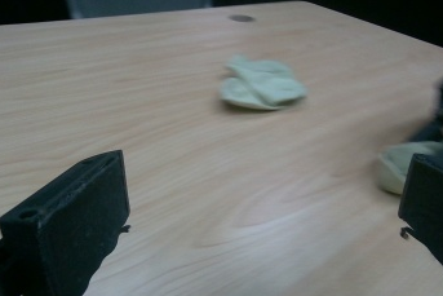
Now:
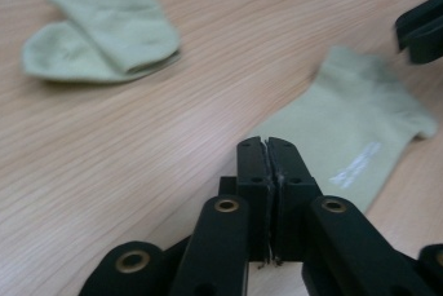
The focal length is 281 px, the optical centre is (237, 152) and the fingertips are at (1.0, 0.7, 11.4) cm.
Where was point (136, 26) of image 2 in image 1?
[276, 81]
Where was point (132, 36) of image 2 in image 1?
[274, 86]
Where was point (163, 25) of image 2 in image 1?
[293, 81]
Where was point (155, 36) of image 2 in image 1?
[289, 87]
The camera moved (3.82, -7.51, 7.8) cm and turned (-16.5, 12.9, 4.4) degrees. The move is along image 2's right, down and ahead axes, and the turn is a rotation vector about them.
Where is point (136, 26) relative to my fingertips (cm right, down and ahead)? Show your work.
Match in image 1: (276, 81)
Lens distortion: small
Without the rotation = (276, 81) rotated by (16.5, -12.9, -4.4) degrees = (203, -15)
Parallax in x = 203 − 136 = 67 px
Pixels from centre = 203 − 237 = -34 px
Depth = (focal length × move right − pixels from centre × move ahead) / parallax = (281 × 3.82 − (-34) × 7.8) / 67 = (1073.42 − (-265.2)) / 67 = 1338.62 / 67 = 20.0 cm
Right of the camera ≈ -7.3 cm
Down from the camera ≈ -9.1 cm
Offset = (right, down, depth) − fingertips = (-7.3, -9.1, 20.0) − (1.0, 0.7, 11.4) = (-8.3, -9.8, 8.6) cm
Between the fingers? no
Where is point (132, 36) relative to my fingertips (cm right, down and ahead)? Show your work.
Match in image 1: (274, 86)
Lens distortion: small
Without the rotation = (274, 86) rotated by (16.5, -12.9, -4.4) degrees = (201, -9)
Parallax in x = 201 − 132 = 69 px
Pixels from centre = 201 − 237 = -36 px
Depth = (focal length × move right − pixels from centre × move ahead) / parallax = (281 × 3.82 − (-36) × 7.8) / 69 = (1073.42 − (-280.8)) / 69 = 1354.22 / 69 = 19.6 cm
Right of the camera = (x − centre x) × depth / focal length = (132 − 237) × 19.6 / 281 = -7.3 cm
Down from the camera = (y − centre y) × depth / focal length = (36 − 152) × 19.6 / 281 = -8.1 cm
Offset = (right, down, depth) − fingertips = (-7.3, -8.1, 19.6) − (1.0, 0.7, 11.4) = (-8.3, -8.8, 8.2) cm
Between the fingers? no
